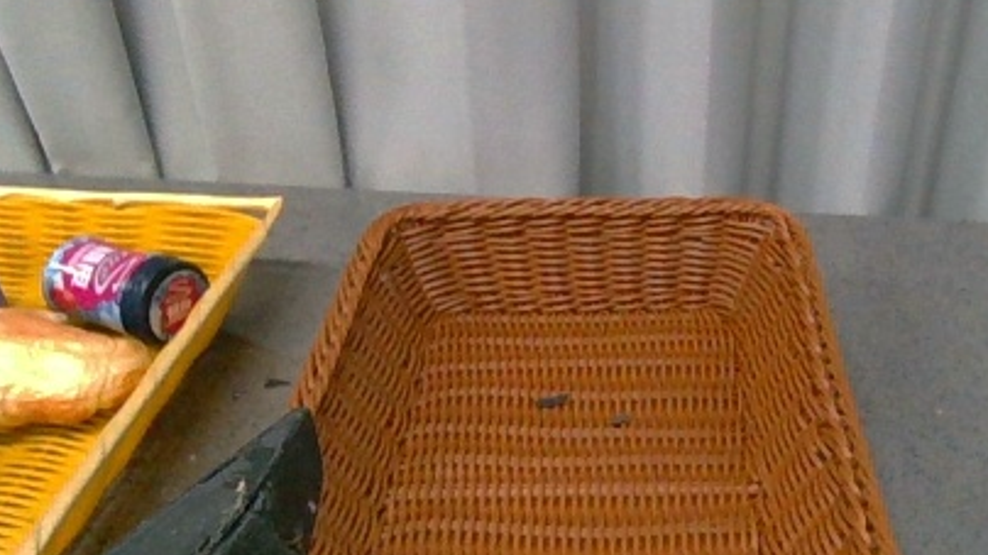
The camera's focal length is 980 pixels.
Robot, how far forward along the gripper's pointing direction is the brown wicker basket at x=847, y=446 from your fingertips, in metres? Along the gripper's pointing direction, the brown wicker basket at x=847, y=446 lies ahead of the fingertips by 0.222 metres.
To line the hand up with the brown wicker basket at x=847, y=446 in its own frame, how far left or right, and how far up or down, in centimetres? Aligning the claw with the brown wicker basket at x=847, y=446 in gripper coordinates takes 8.3 centimetres to the right and 21.2 centimetres down.
